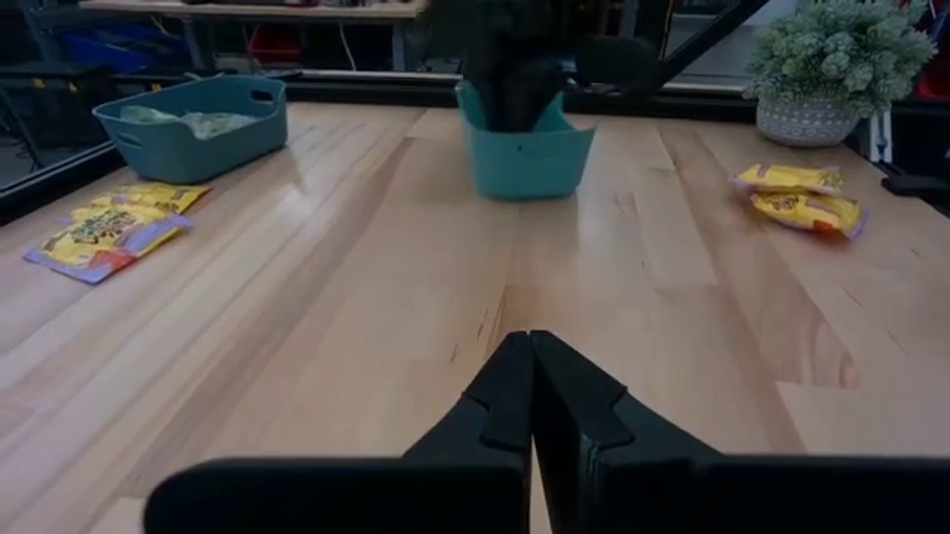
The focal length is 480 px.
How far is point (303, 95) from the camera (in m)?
0.640
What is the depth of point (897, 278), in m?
0.309
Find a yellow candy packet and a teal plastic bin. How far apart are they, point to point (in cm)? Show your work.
Yellow candy packet: pixel (777, 178), depth: about 37.7 cm
Teal plastic bin: pixel (175, 157), depth: about 40.6 cm
Offset across the image: about 49.4 cm
Depth offset = 40.6 - 37.7 = 2.9 cm
Distance = sqrt(offset across the image^2 + depth offset^2) = sqrt(49.4^2 + 2.9^2) = 49.5 cm
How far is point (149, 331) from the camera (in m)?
0.266
